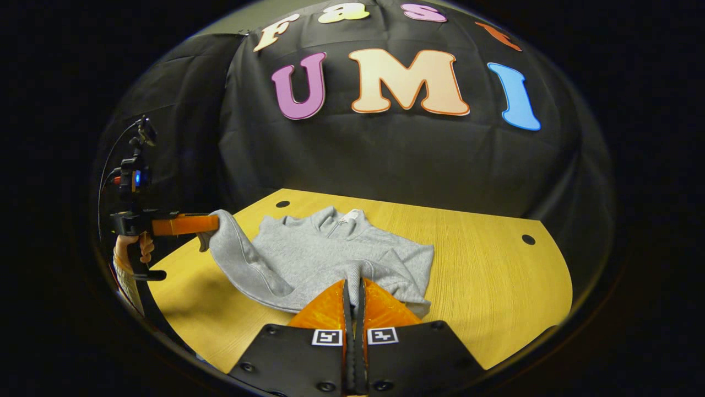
In the real scene, the garment located at [330, 253] and pixel [322, 86] are separated by 596 mm, point to point.
Depth-wise, pixel [330, 167] exceeds the garment located at [330, 253] by 262 mm.
From pixel [388, 86] to pixel [310, 324] it is 608 mm.
When pixel [310, 324] and pixel [388, 86] are compared by distance to the camera, the closer is pixel [310, 324].
Comparing pixel [332, 321] with pixel [322, 86], the nearer to the camera is pixel [332, 321].
From the lens, pixel [439, 128] is about 433 mm away.
Straight-line distance, pixel [439, 128] to pixel [362, 142]: 251 mm.
